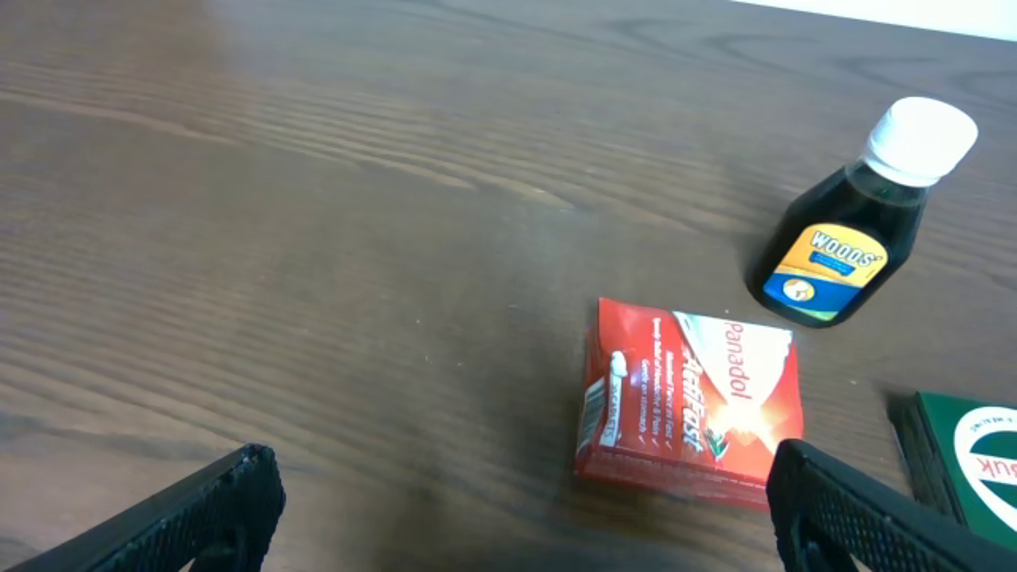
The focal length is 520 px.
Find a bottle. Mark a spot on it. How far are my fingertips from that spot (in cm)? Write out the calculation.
Where the fingertips would meet: at (505, 470), depth ≈ 9.5 cm
Bottle: at (838, 248), depth ≈ 22.2 cm
Ahead = object depth − fingertip depth = 22.2 − 9.5 = 12.7 cm
Right of the fingertips ≈ 14.3 cm
Down from the fingertips ≈ -5.1 cm
Distance = √(ahead² + right² + down²) = √(12.7² + 14.3² + (-5.1)²) = 19.8 cm
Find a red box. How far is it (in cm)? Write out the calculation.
Position in the image: (693, 402)
Edge pixels: (585, 387), (803, 424)
Size in the image = √((803 − 585)² + (424 − 387)²) = 221 px
True size ≈ 8.3 cm
Distance = focal length × true size / size in the image = 520 × 8.3 / 221 = 19.5 cm
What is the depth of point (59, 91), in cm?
36.0
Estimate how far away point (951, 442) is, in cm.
20.2
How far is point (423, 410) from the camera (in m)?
0.23
